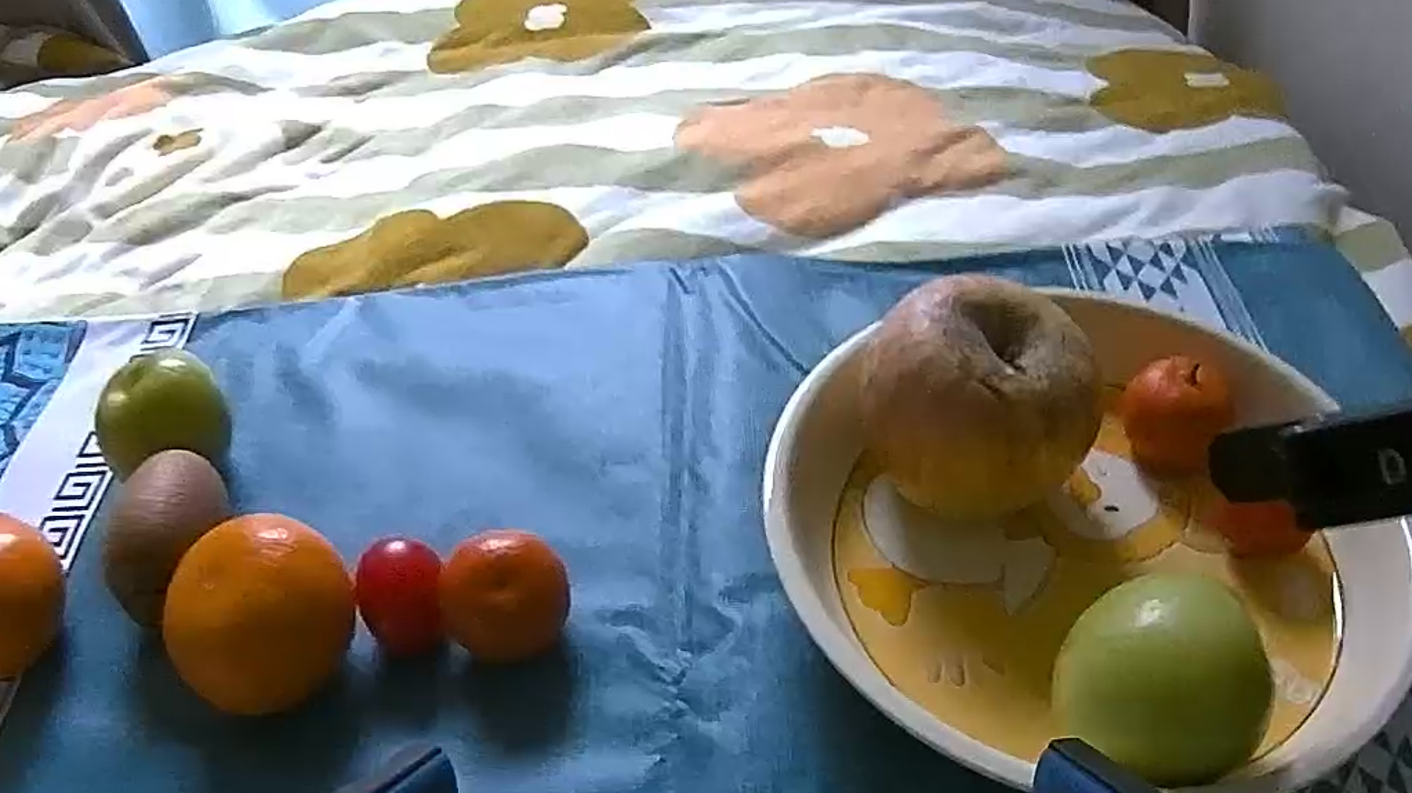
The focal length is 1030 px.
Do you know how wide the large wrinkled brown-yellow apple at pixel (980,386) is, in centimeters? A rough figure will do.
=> 7cm.
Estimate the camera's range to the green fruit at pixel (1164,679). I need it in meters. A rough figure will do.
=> 0.22m.
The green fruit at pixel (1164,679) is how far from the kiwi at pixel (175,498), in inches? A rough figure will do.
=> 11in.
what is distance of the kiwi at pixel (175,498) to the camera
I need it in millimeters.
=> 291mm.
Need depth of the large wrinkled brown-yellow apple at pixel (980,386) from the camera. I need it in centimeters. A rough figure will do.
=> 27cm.
